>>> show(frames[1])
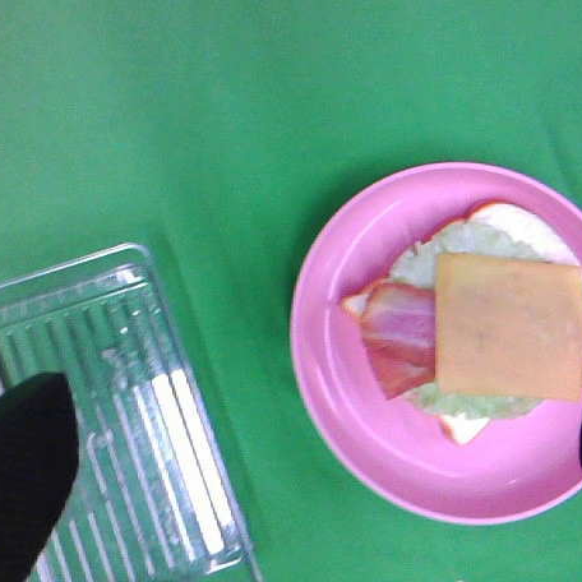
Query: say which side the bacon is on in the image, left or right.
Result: Right.
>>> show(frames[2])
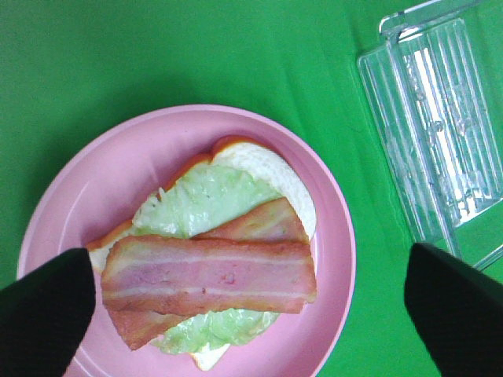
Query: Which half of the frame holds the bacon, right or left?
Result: Left.
